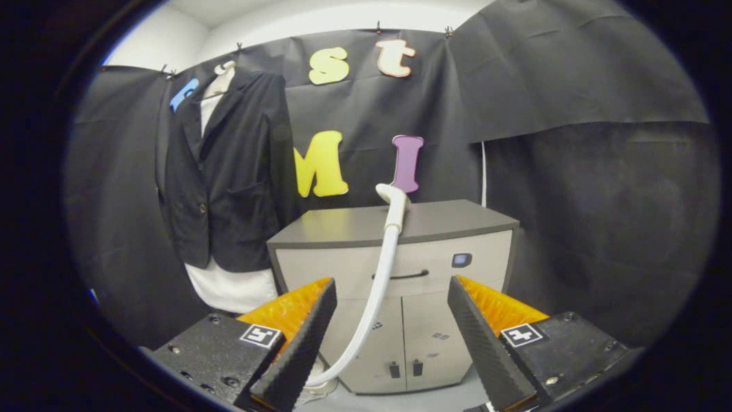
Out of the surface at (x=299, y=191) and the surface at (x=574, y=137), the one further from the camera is the surface at (x=299, y=191).
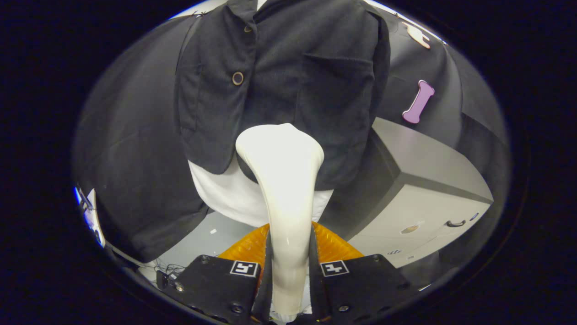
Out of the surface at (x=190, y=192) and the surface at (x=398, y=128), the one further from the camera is the surface at (x=190, y=192).
